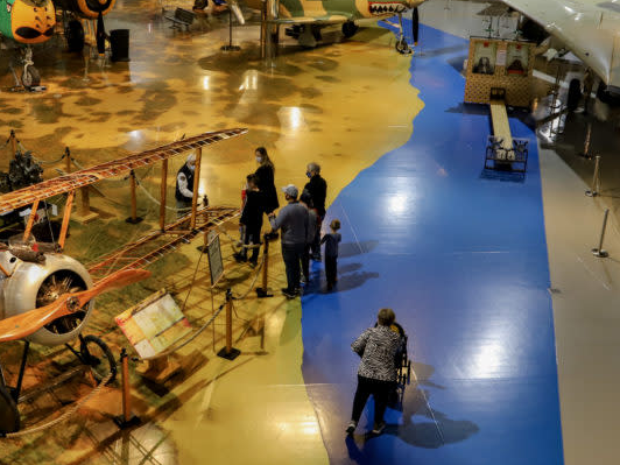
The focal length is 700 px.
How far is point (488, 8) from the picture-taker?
30.8 meters

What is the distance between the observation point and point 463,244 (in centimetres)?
1165

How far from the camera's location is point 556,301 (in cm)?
1021

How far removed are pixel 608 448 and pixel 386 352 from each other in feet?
8.61

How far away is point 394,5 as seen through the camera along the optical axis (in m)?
22.8

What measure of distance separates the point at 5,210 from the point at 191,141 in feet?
8.61

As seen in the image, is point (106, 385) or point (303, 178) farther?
point (303, 178)

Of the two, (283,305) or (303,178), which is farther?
(303,178)

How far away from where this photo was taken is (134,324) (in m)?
7.45

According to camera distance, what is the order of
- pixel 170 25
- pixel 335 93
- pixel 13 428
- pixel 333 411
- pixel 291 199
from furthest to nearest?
pixel 170 25, pixel 335 93, pixel 291 199, pixel 333 411, pixel 13 428

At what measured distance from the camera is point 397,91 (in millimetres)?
19545

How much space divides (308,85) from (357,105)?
85.9 inches

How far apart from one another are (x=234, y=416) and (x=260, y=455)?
2.00 feet

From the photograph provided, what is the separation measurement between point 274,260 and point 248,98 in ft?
27.2

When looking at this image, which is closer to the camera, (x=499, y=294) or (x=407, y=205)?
(x=499, y=294)

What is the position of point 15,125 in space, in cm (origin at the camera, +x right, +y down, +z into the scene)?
(-685, -249, 1561)

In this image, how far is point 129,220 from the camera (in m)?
11.6

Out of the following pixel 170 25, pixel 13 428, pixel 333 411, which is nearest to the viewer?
pixel 13 428

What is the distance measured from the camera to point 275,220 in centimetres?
940

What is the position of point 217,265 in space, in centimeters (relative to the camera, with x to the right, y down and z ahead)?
(-118, 41, 880)

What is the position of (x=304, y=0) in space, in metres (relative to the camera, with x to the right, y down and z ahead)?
(-0.18, -7.66, 22.51)

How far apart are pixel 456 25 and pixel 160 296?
23.5 m

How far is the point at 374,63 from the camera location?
22.4 meters
